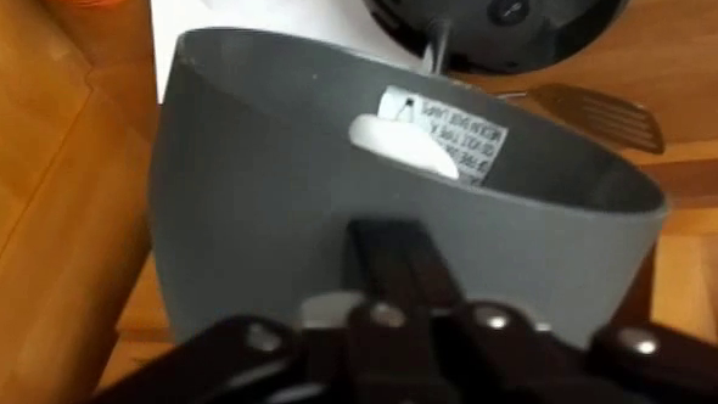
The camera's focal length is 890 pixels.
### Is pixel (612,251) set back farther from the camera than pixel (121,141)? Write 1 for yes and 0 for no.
0

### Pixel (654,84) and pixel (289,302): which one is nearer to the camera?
pixel (289,302)

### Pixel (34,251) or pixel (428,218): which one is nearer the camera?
pixel (428,218)

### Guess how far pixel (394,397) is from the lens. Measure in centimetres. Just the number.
10.3

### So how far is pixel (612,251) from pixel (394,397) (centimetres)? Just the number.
9.5

